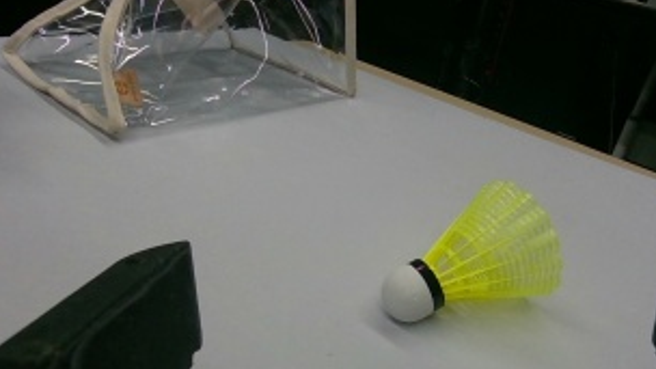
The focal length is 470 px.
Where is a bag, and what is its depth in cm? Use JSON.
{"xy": [169, 46], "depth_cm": 45.1}
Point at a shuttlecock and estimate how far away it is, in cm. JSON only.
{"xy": [493, 260], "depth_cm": 21.8}
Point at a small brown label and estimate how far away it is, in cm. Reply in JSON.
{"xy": [124, 76], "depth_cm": 35.5}
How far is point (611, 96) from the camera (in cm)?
169.4
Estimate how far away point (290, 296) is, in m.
0.229
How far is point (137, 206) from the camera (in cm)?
27.3
